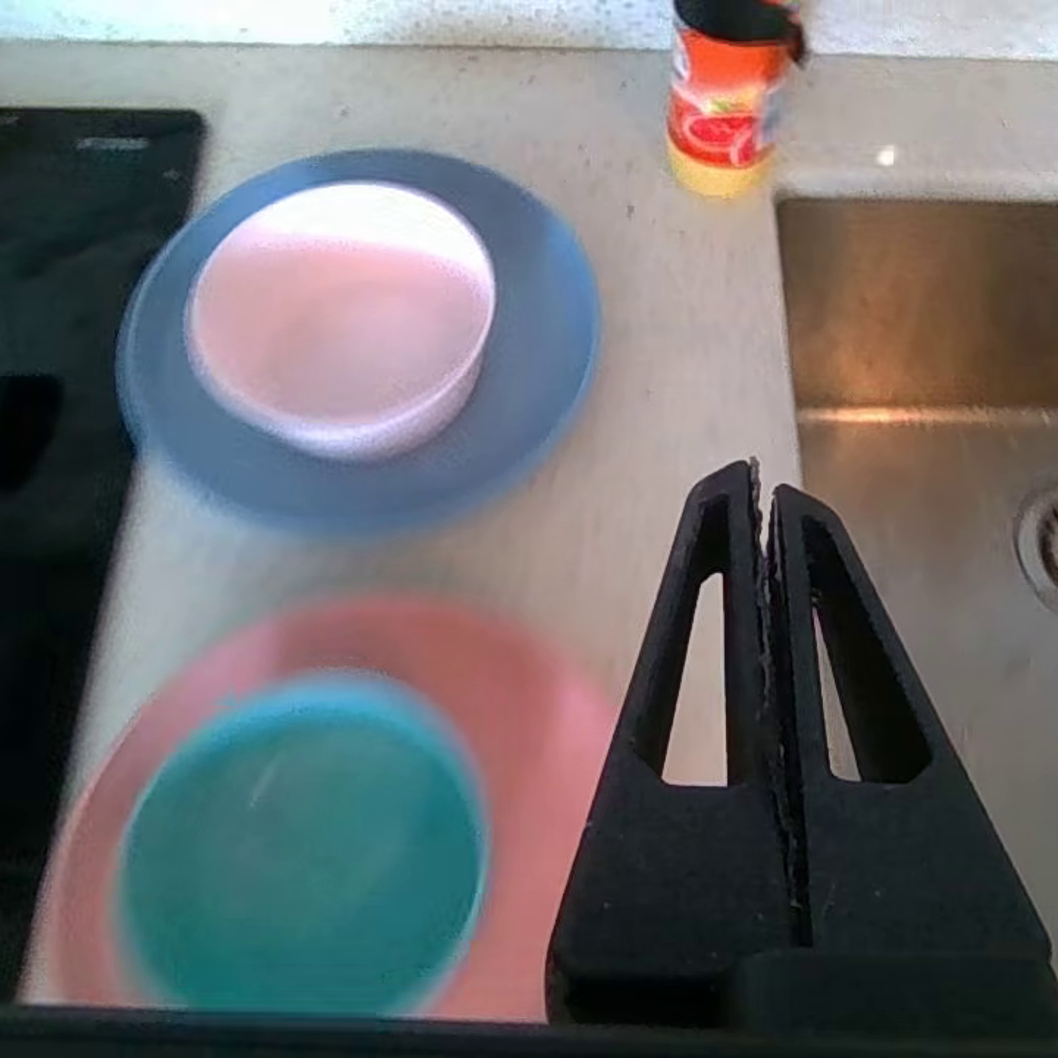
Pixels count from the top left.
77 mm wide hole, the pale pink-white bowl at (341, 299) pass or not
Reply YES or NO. NO
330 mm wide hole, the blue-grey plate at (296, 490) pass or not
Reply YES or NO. YES
